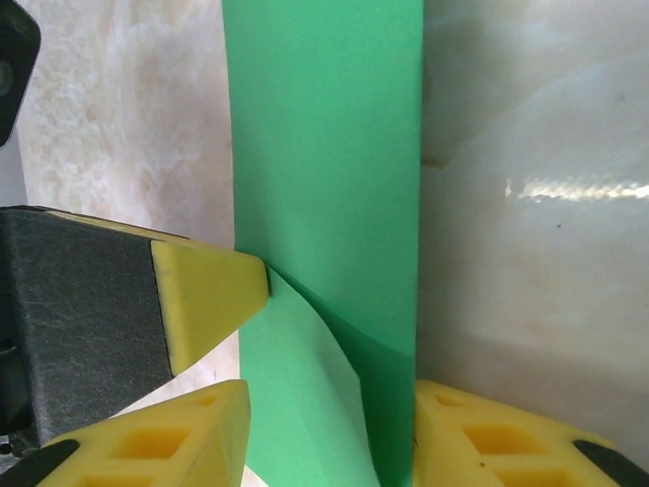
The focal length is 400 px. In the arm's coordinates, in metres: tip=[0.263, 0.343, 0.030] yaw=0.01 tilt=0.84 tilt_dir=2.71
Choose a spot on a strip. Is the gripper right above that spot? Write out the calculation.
Strip: pixel (325, 152)
Going straight down, the gripper lands at: (354, 385)
Offset right in the picture ~ -0.010 m
Offset up in the picture ~ 0.057 m
Picture right, in the arm's axes = (cos(yaw), sin(yaw)) = (cos(0.01), sin(0.01)) = (1.000, 0.010)
Picture up, in the arm's axes = (-sin(yaw), cos(yaw)) = (-0.010, 1.000)
Move = offset right * picture right + offset up * picture up = -0.010 * (1.000, 0.010) + 0.057 * (-0.010, 1.000) = (-0.011, 0.057) m
Target = tip + move = (0.263, 0.343) + (-0.011, 0.057) = (0.252, 0.400) m
Distance to move = sqrt((-0.011)**2 + 0.057**2) = 0.058 m
Lined up (within 0.02 m)? 0.058 >= 0.02, so no
